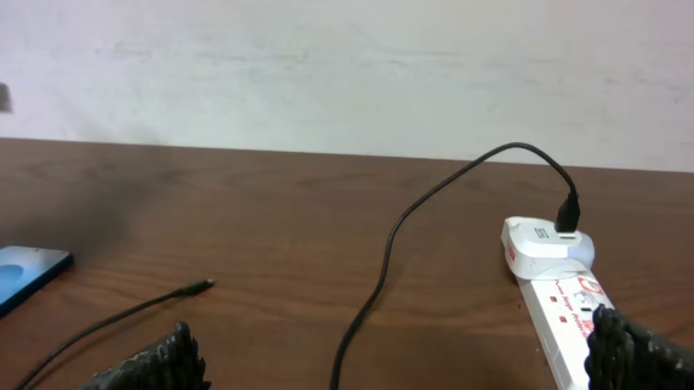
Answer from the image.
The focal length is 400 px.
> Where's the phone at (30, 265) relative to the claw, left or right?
left
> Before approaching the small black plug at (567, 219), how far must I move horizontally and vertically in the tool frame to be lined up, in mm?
154 millimeters to the right; 70 millimeters down
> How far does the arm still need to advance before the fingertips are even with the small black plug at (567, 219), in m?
0.234 meters
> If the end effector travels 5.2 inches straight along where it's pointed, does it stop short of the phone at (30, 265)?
yes
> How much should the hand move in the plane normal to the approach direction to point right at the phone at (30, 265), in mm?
327 millimeters to the left; 118 millimeters down
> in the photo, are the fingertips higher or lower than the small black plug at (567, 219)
lower
